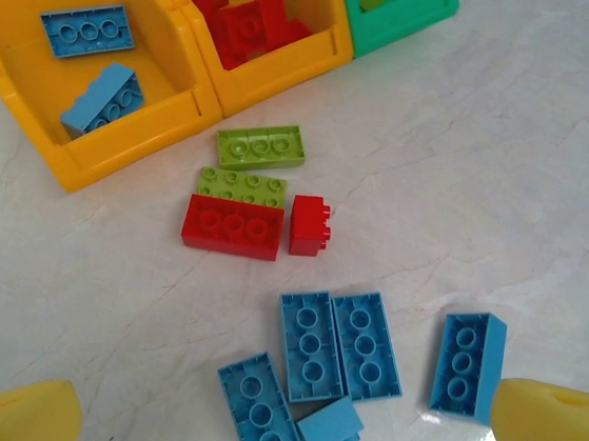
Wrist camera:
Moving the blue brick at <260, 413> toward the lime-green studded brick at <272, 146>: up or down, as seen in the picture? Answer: Up
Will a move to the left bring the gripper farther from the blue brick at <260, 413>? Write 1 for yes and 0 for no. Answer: 0
